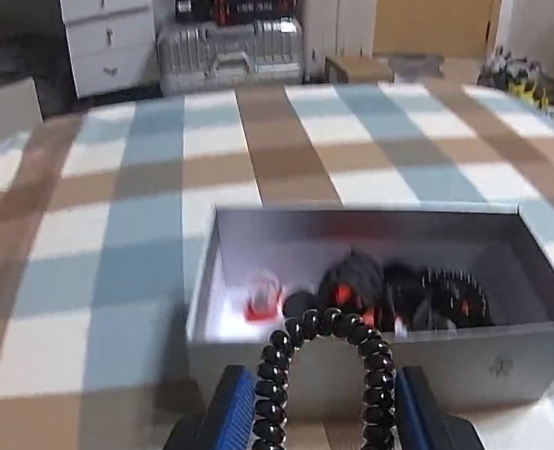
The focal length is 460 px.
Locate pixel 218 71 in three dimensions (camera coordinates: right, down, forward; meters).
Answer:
(-0.196, -0.498, 1.421)

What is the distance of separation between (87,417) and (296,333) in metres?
0.152

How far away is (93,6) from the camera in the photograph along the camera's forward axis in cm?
141.2

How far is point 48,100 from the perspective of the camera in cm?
164.5

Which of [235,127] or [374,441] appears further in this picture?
[235,127]

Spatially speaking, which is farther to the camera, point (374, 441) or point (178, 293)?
point (178, 293)

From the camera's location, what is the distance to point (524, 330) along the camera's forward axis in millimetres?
173

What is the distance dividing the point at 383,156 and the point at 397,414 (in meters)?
0.352

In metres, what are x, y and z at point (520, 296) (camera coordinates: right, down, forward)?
(0.141, 0.040, 0.237)

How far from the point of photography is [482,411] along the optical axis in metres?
0.207

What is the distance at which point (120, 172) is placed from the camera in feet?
1.376

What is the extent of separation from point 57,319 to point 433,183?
0.322m

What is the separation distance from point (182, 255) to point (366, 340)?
0.701 feet

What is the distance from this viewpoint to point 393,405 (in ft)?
0.358

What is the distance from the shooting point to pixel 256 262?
27.0cm

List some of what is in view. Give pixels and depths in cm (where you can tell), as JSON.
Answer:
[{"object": "grey box", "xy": [459, 371], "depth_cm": 18.7}, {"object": "black coil hair tie", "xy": [323, 414]}]

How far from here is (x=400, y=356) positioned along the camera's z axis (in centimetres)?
17.9

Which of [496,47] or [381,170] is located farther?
[496,47]
